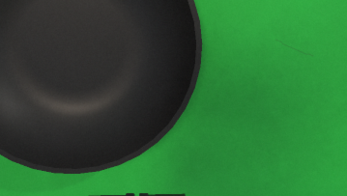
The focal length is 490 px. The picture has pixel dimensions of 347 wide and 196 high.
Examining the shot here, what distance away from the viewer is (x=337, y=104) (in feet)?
0.962

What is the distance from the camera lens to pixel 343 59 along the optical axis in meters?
0.285

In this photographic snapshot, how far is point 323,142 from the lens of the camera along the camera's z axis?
0.300 meters

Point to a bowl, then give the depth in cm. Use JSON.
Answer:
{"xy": [65, 41], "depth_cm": 26.6}

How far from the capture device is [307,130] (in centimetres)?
29.7

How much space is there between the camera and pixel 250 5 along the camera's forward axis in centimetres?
27.2
